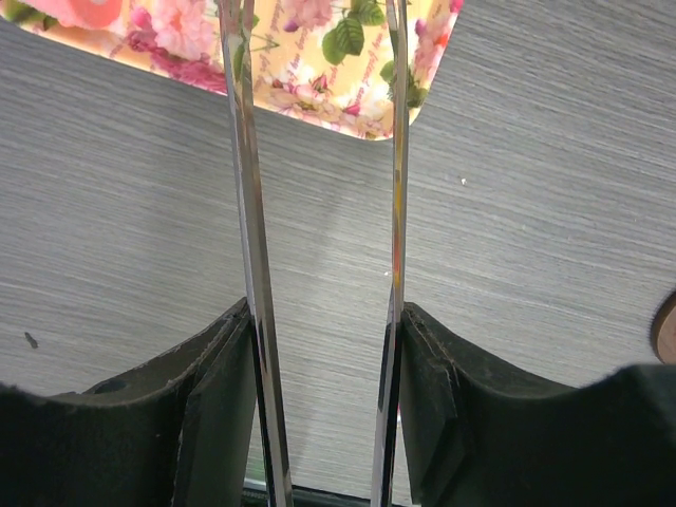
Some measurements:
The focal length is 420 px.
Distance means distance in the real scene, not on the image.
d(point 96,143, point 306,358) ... 18.8 centimetres
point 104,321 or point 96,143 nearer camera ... Point 96,143
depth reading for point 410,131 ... 22.8 centimetres
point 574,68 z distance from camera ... 21.3 centimetres
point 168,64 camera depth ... 20.1 centimetres
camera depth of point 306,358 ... 29.5 centimetres
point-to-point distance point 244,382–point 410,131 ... 16.7 centimetres
